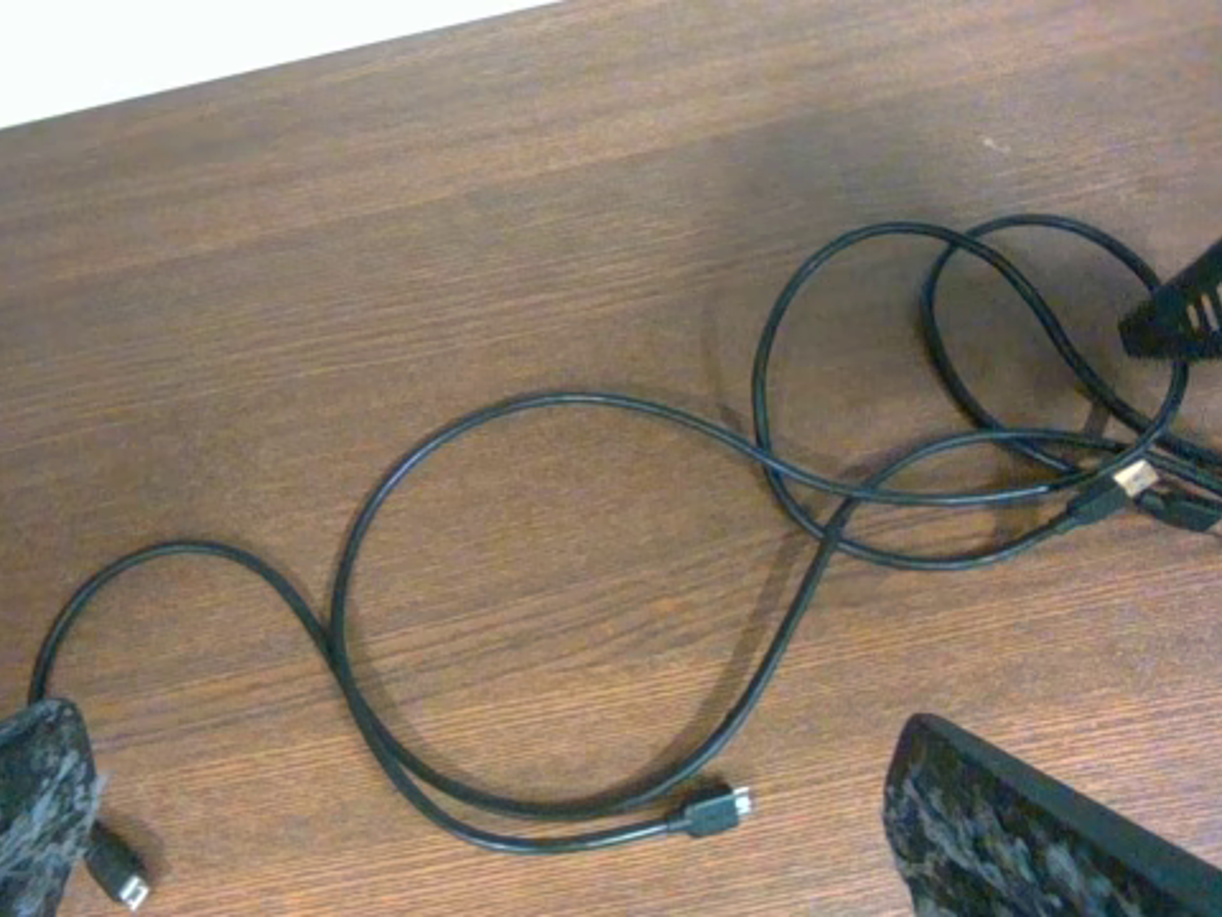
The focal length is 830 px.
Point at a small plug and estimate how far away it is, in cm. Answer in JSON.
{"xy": [716, 811], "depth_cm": 30.6}
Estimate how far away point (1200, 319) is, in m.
0.275
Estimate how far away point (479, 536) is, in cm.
37.6
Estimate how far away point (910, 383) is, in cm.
38.8
